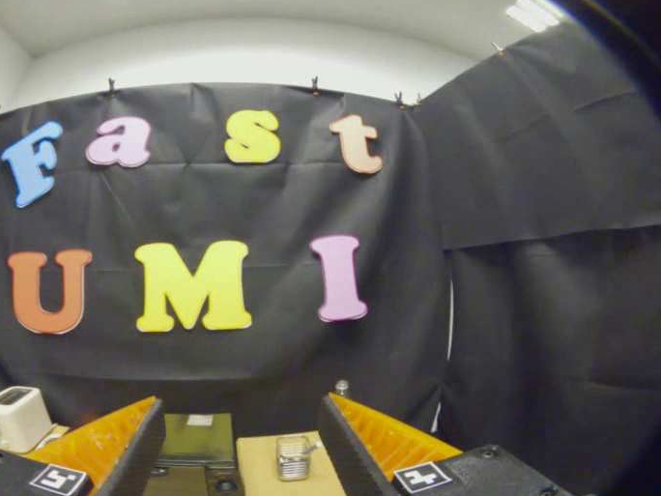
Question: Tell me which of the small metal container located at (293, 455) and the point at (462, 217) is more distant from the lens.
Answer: the point at (462, 217)

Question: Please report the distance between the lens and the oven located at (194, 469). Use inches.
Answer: 13 in

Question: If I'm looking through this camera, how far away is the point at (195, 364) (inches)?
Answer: 32 in

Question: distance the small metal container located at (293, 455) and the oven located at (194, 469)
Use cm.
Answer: 29 cm

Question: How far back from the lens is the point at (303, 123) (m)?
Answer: 1.19 m

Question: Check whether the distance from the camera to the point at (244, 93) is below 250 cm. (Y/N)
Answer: Y

